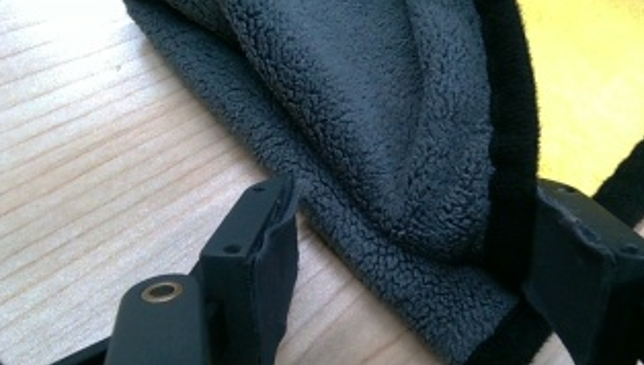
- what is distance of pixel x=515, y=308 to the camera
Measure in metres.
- 0.089 metres
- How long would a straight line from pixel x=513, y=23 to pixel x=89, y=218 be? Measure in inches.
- 4.2 inches
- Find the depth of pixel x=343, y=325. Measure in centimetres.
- 10.3 centimetres
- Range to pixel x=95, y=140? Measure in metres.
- 0.122 metres
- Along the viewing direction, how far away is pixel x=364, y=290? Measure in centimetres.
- 10.8 centimetres
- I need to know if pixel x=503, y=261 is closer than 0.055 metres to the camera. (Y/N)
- N
